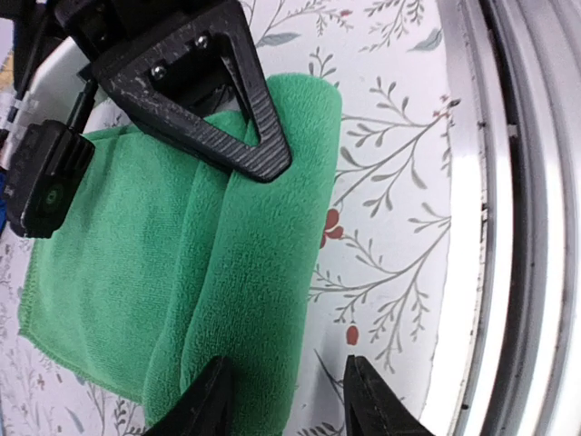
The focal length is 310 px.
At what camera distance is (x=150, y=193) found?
15.4 cm

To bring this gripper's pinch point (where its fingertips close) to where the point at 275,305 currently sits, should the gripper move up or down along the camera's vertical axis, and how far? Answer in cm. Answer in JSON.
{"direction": "up", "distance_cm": 2.1}

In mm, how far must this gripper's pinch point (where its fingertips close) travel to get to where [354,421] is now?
28

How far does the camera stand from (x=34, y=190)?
101 mm

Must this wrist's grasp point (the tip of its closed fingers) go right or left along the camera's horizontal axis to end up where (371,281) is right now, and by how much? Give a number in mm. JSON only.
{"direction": "right", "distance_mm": 35}

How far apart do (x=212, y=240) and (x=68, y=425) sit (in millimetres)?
209

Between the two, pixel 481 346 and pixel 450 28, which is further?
pixel 450 28

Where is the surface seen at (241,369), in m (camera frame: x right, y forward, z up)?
(-0.016, 0.094, -0.052)

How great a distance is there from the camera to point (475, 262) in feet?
0.384

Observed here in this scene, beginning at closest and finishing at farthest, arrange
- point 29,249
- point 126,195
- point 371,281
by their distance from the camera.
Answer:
point 371,281 → point 126,195 → point 29,249

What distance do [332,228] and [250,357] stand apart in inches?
2.62

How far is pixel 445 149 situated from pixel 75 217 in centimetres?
21.6

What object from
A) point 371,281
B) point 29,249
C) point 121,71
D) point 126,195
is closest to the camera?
point 121,71

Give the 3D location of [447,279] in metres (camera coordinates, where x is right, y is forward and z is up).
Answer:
(0.067, 0.116, -0.027)

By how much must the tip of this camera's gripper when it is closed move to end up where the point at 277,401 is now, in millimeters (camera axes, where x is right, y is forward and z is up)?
(-4, 4, -15)

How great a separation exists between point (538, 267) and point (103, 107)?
12.03 inches

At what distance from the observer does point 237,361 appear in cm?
9.5

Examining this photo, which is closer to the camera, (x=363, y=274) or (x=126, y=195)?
(x=363, y=274)

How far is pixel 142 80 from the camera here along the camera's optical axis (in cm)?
10.3

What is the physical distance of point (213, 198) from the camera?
0.127 meters

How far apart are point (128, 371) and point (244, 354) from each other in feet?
0.290

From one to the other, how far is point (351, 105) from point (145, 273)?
13.5cm

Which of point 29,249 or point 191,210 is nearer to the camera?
point 191,210

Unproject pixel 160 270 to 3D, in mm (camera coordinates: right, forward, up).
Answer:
(-63, 142, -28)

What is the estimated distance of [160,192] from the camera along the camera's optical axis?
152mm

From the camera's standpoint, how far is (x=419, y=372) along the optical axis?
0.362 feet

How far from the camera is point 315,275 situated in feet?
0.440
